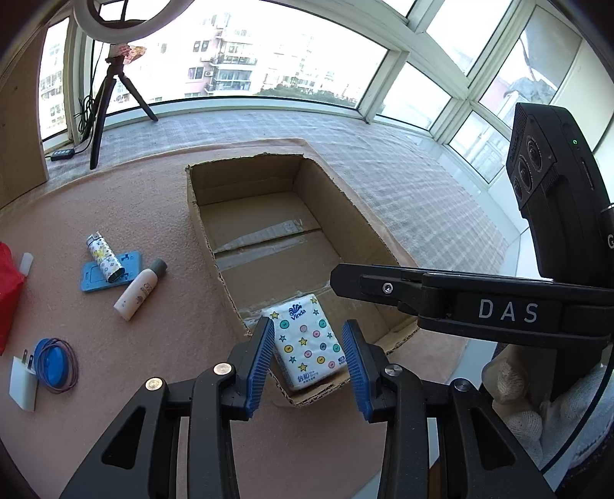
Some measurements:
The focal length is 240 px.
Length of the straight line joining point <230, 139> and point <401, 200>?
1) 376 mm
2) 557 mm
1) 376 mm
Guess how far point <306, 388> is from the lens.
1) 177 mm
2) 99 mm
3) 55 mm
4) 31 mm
1) 177 mm
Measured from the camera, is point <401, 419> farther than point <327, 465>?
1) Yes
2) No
2) No
